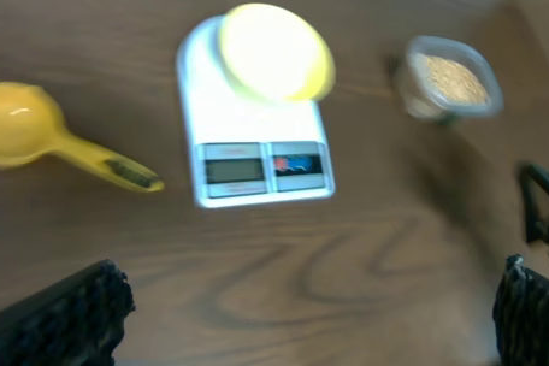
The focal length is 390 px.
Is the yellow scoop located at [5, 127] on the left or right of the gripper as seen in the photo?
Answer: left
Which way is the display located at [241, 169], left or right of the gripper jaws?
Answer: left
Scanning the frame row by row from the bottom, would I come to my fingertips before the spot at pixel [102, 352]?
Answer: no
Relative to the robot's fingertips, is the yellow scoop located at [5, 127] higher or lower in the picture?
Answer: higher
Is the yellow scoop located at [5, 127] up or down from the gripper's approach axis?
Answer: down
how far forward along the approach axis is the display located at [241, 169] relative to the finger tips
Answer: 27.4 cm
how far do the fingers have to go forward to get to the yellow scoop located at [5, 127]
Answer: 20.8 cm
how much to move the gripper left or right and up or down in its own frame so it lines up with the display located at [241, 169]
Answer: 7.4 cm to the left and 11.9 cm down
